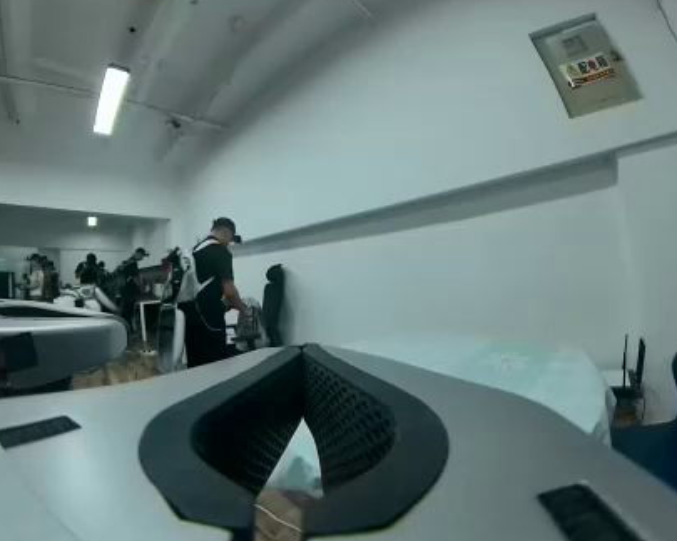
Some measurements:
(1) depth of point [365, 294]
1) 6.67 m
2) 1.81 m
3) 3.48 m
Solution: 2) 1.81 m
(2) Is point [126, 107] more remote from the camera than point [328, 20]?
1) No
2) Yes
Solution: 2) Yes
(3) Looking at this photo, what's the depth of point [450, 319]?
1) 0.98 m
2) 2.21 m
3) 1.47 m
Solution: 3) 1.47 m
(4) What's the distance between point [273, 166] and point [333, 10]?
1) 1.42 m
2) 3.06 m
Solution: 1) 1.42 m
